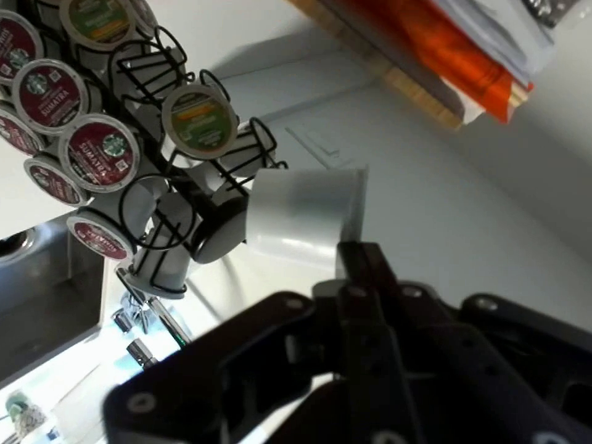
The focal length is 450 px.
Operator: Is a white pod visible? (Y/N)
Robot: Y
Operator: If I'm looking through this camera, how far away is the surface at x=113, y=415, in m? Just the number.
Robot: 0.078
